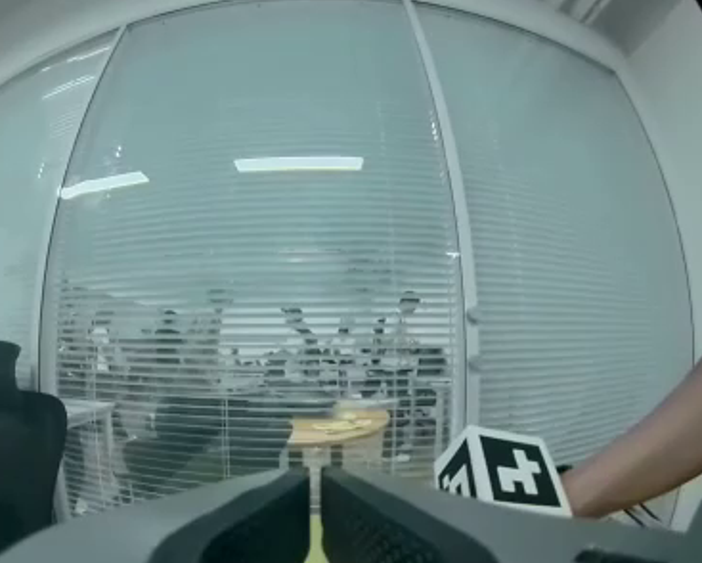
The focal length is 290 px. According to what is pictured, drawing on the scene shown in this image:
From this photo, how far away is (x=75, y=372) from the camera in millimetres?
503

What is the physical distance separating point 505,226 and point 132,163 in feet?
3.22

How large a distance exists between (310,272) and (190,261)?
279 millimetres

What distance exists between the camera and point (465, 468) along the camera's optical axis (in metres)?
0.16

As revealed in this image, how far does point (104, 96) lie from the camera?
2.229 feet

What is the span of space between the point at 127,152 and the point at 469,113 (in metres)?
0.96

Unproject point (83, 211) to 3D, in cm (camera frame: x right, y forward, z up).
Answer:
(-70.4, 58.7, 21.9)

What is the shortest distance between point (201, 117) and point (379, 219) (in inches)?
21.80

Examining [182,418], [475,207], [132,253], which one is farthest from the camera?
[475,207]

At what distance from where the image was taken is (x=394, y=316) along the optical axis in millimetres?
624

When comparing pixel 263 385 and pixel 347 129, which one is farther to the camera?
pixel 347 129

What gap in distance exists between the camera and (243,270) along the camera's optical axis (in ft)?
2.00

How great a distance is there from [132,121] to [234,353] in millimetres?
745

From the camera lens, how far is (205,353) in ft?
1.84

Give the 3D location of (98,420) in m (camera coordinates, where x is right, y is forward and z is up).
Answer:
(-0.614, 0.491, -0.322)

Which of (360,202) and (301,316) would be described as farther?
(360,202)

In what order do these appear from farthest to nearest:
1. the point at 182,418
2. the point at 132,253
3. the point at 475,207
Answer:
the point at 475,207 > the point at 132,253 > the point at 182,418

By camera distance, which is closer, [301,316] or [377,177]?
[301,316]

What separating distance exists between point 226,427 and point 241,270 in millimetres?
351

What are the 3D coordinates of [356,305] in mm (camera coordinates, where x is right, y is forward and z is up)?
(13, 620, -51)

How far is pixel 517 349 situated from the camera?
2.097 feet

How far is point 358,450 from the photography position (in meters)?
0.55

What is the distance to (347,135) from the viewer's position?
2.354 feet
